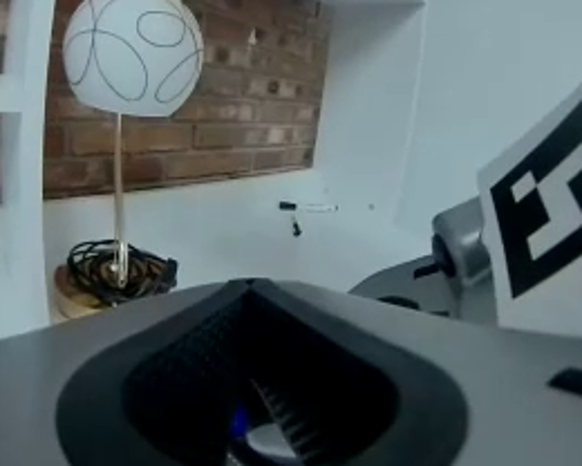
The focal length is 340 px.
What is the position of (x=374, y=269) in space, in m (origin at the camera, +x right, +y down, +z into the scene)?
(0.143, 0.066, 0.604)

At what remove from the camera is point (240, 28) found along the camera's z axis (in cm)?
60.5

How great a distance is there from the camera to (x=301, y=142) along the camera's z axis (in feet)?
2.987

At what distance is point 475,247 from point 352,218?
71.0 centimetres

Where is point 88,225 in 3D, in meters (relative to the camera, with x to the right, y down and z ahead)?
(-0.300, 0.004, 0.466)

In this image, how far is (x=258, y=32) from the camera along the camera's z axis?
647mm

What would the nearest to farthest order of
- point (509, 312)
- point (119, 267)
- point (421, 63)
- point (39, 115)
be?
point (509, 312), point (39, 115), point (119, 267), point (421, 63)

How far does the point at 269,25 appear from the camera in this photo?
66.2 centimetres

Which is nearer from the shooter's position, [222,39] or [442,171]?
[222,39]

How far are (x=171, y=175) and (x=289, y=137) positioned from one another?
1.172 ft

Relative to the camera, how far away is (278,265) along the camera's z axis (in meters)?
0.562

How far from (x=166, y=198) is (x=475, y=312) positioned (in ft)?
1.730

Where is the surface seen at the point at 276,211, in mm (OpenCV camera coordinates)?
(-32, -47, 780)

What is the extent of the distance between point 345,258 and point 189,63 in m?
0.458

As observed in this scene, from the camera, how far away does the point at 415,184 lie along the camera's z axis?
2.413 feet

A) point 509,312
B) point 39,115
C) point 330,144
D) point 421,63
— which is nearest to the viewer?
point 509,312

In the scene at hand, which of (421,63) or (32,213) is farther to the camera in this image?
(421,63)

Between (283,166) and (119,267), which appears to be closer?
(119,267)

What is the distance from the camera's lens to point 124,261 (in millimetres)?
330

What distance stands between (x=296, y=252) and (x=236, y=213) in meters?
0.164

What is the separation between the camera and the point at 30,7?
0.149 meters

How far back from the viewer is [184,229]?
0.610m

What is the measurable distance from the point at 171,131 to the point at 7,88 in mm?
437
